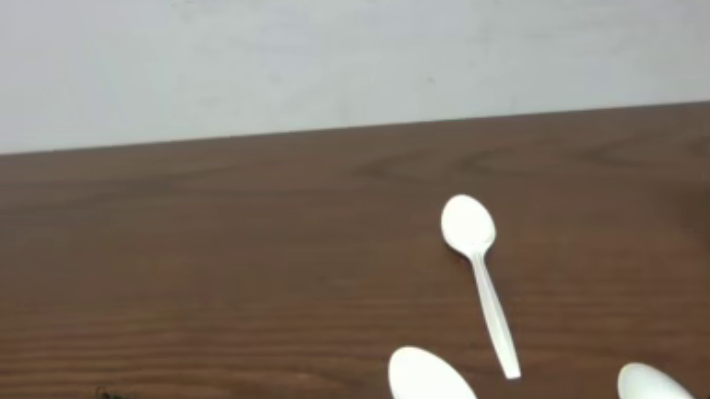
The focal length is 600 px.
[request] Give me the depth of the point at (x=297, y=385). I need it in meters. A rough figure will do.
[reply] 0.33 meters
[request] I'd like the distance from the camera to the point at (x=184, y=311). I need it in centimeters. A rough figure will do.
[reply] 40 centimeters
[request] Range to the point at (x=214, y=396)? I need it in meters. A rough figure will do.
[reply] 0.33 meters
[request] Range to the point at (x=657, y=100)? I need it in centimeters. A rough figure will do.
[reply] 57 centimeters
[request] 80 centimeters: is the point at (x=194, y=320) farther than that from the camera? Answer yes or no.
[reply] No
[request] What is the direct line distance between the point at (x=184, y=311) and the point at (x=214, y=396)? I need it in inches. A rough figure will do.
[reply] 3 inches
